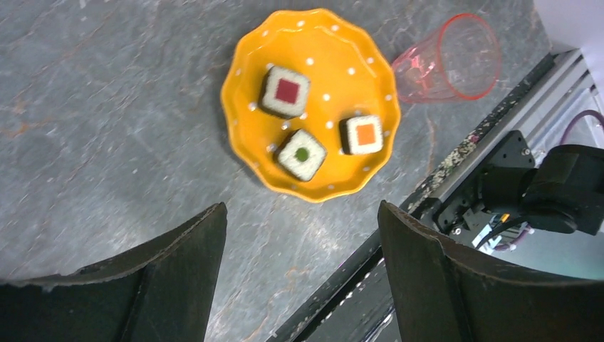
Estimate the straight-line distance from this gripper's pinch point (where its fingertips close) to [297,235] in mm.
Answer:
193

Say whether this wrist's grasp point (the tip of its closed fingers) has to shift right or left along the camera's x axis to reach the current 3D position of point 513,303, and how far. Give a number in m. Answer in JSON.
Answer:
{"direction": "right", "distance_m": 0.039}

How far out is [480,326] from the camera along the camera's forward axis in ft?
0.211

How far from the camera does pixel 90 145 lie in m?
0.262

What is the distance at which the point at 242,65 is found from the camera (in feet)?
0.955

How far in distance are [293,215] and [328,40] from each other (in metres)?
0.193

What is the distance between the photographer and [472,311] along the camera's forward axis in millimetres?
67

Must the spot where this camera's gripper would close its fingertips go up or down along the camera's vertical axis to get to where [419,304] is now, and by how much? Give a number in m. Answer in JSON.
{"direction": "down", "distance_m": 0.023}

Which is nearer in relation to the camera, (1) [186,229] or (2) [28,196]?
(1) [186,229]

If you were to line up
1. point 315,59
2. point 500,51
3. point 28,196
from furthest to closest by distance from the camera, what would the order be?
point 500,51 → point 315,59 → point 28,196

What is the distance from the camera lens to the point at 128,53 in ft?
0.888

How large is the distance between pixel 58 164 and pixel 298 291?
0.255 m

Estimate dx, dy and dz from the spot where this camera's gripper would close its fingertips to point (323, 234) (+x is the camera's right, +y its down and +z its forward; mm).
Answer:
(21, 52, 198)

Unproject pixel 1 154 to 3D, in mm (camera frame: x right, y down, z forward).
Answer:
(-242, -13, 241)

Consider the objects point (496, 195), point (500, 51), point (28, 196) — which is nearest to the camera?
point (28, 196)

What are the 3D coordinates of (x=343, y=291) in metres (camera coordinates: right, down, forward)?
(0.043, 0.142, 0.361)

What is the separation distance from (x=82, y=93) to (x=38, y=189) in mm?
87

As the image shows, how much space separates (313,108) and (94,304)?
290 mm

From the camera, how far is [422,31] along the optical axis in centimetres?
39.0

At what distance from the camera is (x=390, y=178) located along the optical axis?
378mm

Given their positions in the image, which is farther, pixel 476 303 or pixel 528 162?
pixel 528 162

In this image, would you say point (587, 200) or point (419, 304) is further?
point (587, 200)

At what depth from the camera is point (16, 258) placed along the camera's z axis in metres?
0.246

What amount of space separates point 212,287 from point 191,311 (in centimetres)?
2.3

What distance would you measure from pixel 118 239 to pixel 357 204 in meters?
0.246

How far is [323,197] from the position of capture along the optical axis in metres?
0.319

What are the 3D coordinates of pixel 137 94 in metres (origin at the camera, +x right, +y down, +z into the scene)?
(-0.153, -0.069, 0.274)
